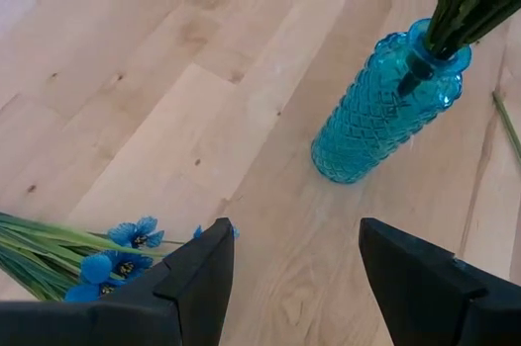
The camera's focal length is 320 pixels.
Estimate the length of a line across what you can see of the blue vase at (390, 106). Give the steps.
Actual size ≈ 4.8 cm
Endpoints: (355, 82), (420, 128)
Size in pixels = sqrt((420 - 355)^2 + (128 - 82)^2) = 80 px
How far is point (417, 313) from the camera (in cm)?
7.3
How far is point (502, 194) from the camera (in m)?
0.299
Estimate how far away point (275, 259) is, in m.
0.240
